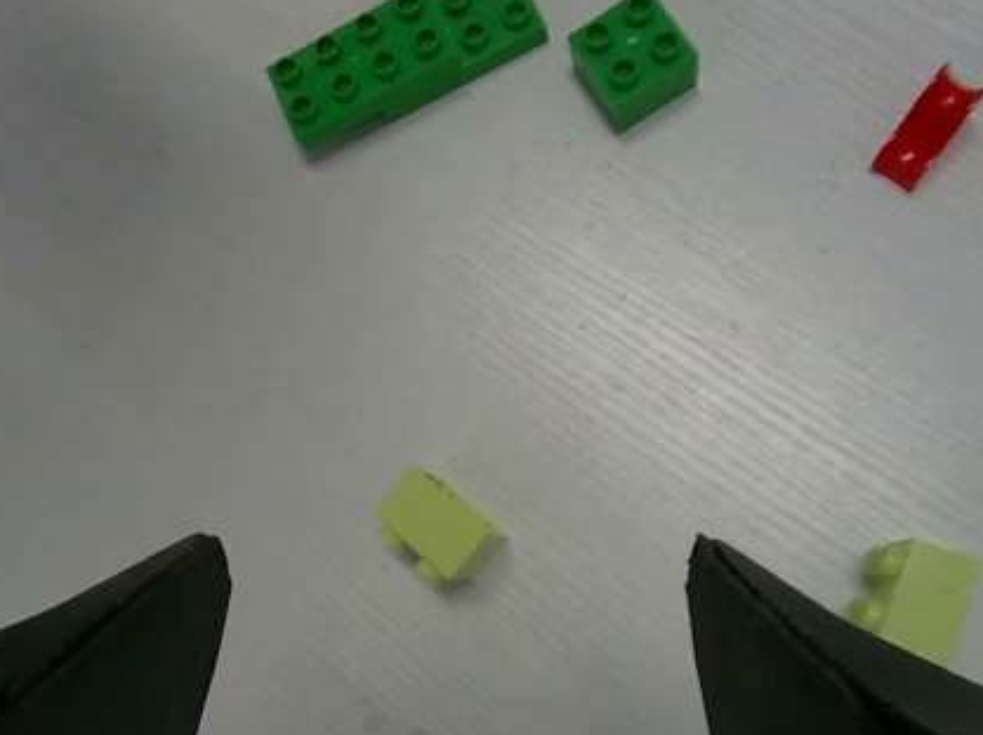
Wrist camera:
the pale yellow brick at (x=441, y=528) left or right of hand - left
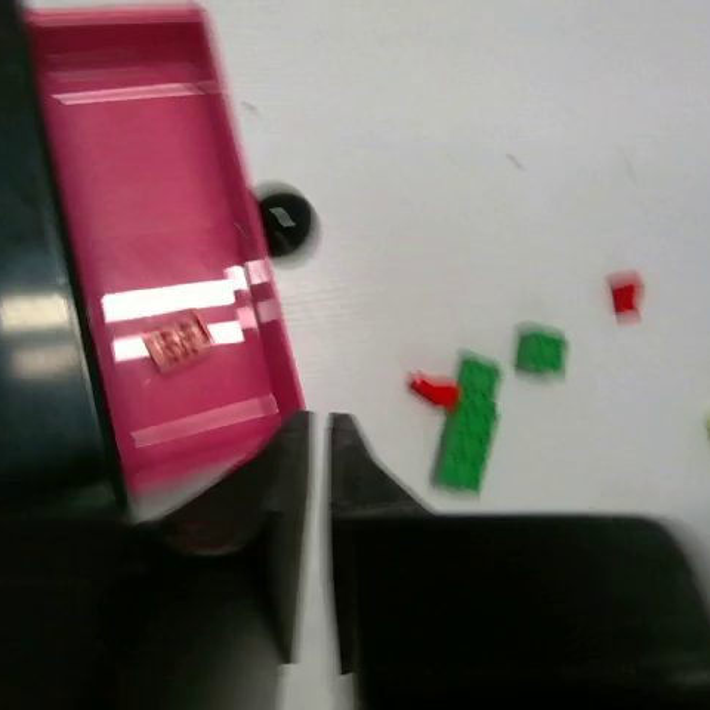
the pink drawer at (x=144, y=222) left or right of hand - left
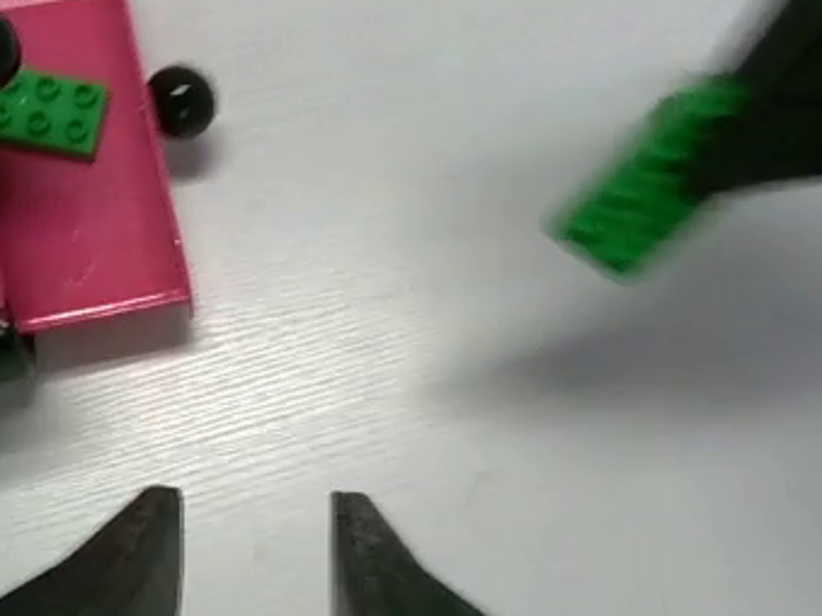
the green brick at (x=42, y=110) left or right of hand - left
